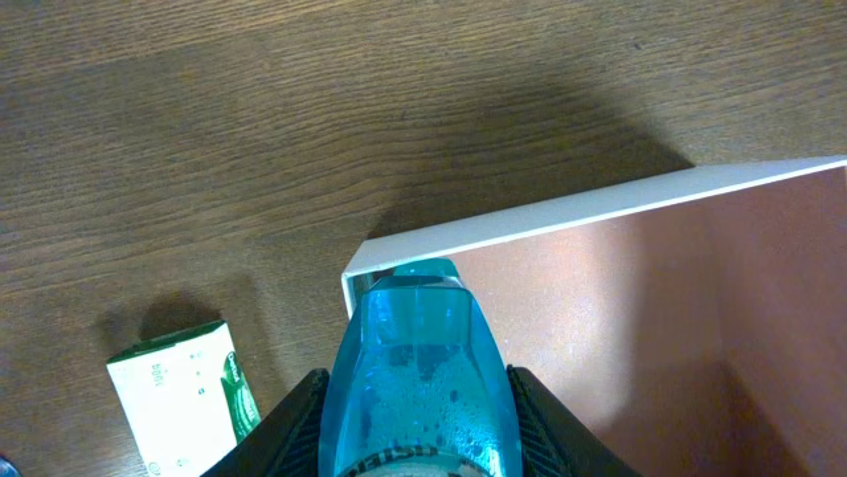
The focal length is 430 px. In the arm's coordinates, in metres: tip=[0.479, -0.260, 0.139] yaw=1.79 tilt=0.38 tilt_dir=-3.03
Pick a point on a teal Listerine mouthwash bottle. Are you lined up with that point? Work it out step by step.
Teal Listerine mouthwash bottle: pixel (418, 419)
Where the gripper would land: (420, 391)
Offset right in the picture ≈ -0.001 m
Offset up in the picture ≈ 0.005 m (measured parallel to the ground, though from here the point appears below the landing spot)
Picture right, in the arm's axes = (cos(yaw), sin(yaw)) = (cos(1.79), sin(1.79)) = (-0.217, 0.976)
Picture up, in the arm's axes = (-sin(yaw), cos(yaw)) = (-0.976, -0.217)
Move = offset right × picture right + offset up × picture up = -0.001 × (-0.217, 0.976) + 0.005 × (-0.976, -0.217) = (-0.005, -0.002) m
New position = tip + move = (0.479, -0.260) + (-0.005, -0.002) = (0.474, -0.262) m
Distance to move = √((-0.005)² + (-0.002)²) = 0.005 m
Lined up (within 0.02 m)? 0.005 < 0.02, so yes
